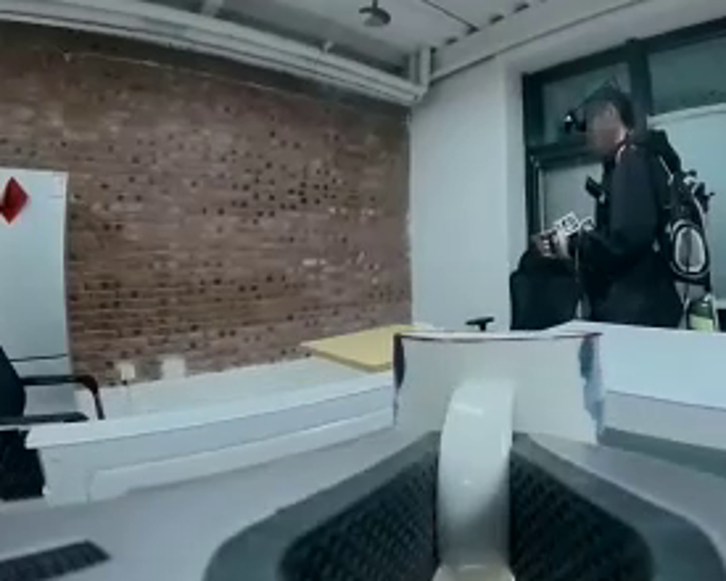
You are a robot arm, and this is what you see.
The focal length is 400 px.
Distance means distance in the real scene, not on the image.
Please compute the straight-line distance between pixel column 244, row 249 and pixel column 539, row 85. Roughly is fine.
About 257 cm.
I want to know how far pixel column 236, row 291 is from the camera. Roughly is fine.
About 286 cm.
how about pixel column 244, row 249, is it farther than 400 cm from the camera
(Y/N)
N.
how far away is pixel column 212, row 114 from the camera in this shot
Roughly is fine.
About 266 cm.
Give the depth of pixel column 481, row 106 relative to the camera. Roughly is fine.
About 282 cm.
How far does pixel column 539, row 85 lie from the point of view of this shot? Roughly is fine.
About 270 cm.
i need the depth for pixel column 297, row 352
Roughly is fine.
About 312 cm.
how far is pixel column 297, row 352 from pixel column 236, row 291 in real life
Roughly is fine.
About 64 cm.
